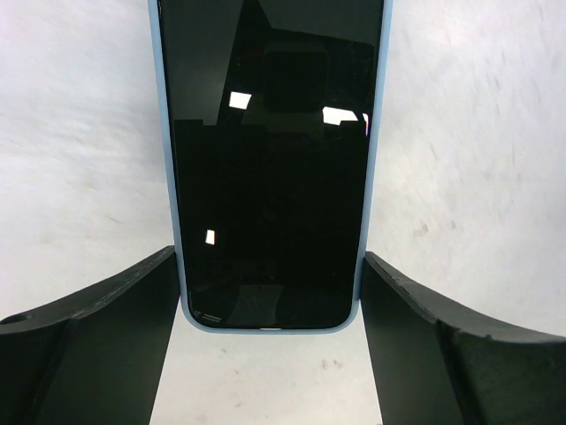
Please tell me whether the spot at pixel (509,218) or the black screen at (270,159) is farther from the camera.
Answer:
The spot at pixel (509,218).
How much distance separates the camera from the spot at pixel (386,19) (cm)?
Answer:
Approx. 10.3 centimeters.
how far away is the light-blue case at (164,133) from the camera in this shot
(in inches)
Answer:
Approx. 4.5 inches.
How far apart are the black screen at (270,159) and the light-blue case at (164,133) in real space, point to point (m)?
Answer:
Approx. 0.035 meters.
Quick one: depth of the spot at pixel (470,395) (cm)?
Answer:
Approx. 6.1 centimeters.
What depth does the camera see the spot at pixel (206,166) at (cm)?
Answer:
Approx. 11.6 centimeters.
